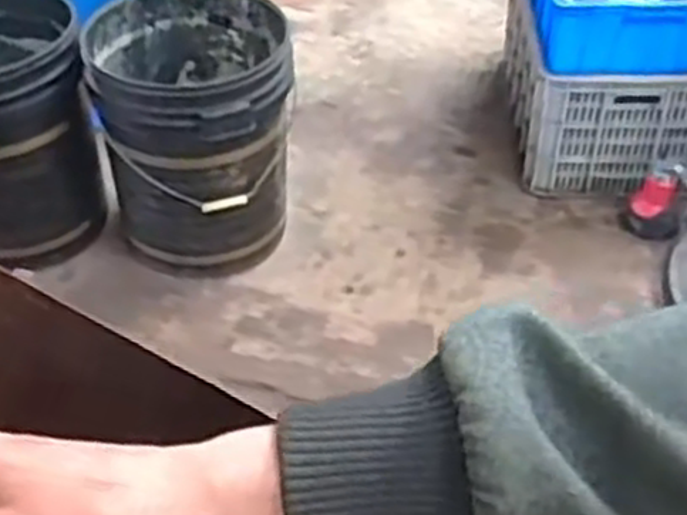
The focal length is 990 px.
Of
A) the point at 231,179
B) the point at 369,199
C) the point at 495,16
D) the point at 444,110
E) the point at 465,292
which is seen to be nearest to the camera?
the point at 231,179

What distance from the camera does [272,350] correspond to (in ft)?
5.692

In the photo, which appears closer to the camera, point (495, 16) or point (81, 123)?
point (81, 123)

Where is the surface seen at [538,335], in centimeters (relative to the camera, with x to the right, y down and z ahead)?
(6.1, 2.4, 31.4)

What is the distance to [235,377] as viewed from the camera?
1656mm

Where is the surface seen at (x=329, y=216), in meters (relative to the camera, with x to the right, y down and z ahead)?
(-0.030, -0.084, 2.067)

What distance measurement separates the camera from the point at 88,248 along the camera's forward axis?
194.5cm

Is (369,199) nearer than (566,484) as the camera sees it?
No

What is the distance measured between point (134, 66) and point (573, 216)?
3.023 feet

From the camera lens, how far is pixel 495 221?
6.548 feet

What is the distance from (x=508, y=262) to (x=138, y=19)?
2.752 feet

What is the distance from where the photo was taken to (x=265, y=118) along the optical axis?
5.550ft

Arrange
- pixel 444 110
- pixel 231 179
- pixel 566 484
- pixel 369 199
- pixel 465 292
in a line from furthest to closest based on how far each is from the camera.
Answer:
pixel 444 110 > pixel 369 199 > pixel 465 292 > pixel 231 179 > pixel 566 484

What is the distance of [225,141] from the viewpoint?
1.672 m

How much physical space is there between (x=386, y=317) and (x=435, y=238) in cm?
21.9

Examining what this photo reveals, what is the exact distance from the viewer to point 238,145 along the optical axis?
168.4 cm

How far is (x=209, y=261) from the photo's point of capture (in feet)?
6.048

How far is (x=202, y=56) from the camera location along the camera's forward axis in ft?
6.268

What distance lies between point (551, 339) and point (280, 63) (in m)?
1.446

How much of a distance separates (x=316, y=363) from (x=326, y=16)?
1309mm

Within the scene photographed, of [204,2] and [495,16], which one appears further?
[495,16]

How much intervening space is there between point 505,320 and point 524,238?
1.680 m

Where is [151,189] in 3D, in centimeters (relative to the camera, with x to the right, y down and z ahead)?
(-33.8, -11.9, 173.6)
